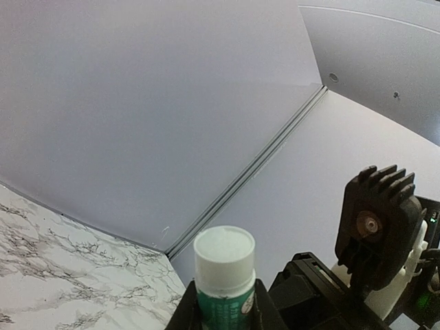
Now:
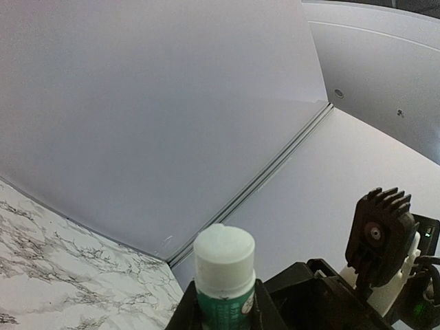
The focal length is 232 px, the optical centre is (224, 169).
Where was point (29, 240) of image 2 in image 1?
[22, 238]
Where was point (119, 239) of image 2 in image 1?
[115, 232]
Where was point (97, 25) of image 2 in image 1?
[80, 16]
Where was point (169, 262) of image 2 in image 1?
[167, 253]
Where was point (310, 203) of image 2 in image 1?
[307, 187]
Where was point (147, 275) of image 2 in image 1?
[145, 267]
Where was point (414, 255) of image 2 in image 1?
moved
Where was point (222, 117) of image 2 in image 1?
[213, 103]
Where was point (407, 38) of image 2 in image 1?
[401, 20]
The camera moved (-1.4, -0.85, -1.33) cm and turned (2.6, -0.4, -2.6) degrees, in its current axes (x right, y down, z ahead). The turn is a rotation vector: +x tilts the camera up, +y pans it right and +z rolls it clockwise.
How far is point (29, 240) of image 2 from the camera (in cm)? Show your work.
Match in image 1: (22, 238)
Lens distortion: too large to triangulate
Depth: about 33.2 cm
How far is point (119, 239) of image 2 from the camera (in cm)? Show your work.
Match in image 1: (115, 232)
Lens distortion: too large to triangulate
Depth: about 67.2 cm
